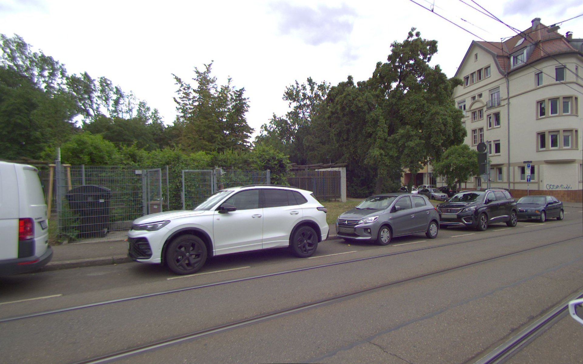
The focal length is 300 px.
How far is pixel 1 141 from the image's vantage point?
40.6 m

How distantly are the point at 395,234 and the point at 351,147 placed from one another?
7.62 metres

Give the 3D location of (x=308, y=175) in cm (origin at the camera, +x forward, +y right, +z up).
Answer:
(2012, 102, 59)

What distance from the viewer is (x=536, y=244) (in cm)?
773

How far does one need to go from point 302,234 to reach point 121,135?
64.9m

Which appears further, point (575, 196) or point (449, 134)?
point (575, 196)

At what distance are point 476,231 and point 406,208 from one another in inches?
113

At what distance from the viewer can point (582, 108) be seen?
32598mm

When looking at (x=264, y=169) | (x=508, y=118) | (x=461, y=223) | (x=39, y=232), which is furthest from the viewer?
(x=508, y=118)

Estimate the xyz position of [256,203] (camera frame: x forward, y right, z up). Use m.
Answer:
(6.40, -0.80, -0.39)

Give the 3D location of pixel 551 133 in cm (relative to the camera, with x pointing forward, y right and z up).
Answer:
(3459, 2986, 564)

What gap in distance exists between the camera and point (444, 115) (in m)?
13.8

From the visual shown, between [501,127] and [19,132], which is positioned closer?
[501,127]

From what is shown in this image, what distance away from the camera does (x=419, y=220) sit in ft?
31.3

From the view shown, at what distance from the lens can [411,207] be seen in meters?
9.40

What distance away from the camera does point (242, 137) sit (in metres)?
27.0

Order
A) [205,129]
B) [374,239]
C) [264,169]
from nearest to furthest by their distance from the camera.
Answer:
1. [374,239]
2. [264,169]
3. [205,129]

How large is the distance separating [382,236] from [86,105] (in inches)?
3532

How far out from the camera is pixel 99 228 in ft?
26.7

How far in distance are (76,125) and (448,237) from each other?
45.1 feet

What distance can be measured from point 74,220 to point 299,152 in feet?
199

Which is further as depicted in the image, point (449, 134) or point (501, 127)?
point (501, 127)

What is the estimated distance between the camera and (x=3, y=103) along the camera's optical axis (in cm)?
4070
